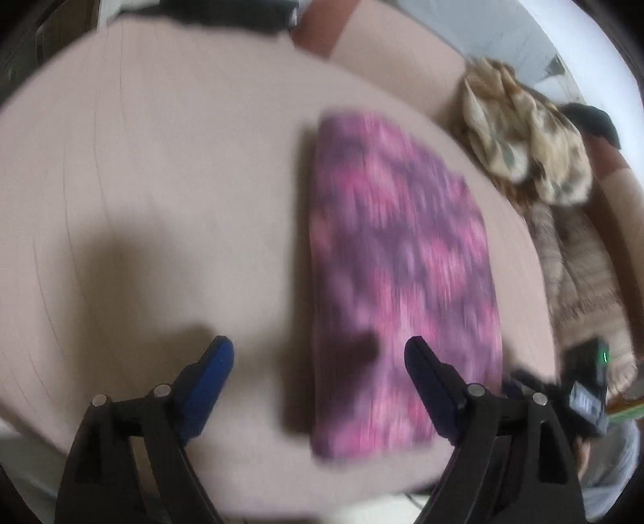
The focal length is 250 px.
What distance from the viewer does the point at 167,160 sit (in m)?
0.177

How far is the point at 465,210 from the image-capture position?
26.8 cm

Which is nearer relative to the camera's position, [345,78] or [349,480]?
[349,480]

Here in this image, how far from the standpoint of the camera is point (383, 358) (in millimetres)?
140

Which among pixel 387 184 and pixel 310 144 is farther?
pixel 310 144

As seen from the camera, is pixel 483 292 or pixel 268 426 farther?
pixel 483 292

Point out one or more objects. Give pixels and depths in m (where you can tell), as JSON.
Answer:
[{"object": "red-brown band", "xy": [317, 32]}, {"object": "pink sheet", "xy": [160, 181], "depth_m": 0.169}, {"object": "crumpled tan patterned cloth", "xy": [524, 142]}, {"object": "beige bed", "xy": [160, 160], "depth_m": 0.174}]

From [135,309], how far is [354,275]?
0.154 meters

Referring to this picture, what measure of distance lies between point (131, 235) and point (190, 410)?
0.145 metres

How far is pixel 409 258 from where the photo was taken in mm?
195

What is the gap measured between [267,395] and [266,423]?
22 millimetres

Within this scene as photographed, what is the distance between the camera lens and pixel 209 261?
0.170 metres

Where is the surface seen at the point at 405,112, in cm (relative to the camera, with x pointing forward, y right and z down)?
(43.4, 18.6, -33.9)

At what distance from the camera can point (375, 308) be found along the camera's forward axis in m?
0.156

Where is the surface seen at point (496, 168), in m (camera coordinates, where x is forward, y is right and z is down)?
(0.457, 0.436, -0.249)

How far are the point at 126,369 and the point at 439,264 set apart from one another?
0.270 metres

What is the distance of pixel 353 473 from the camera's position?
0.513ft

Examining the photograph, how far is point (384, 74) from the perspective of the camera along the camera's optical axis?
43.6 cm
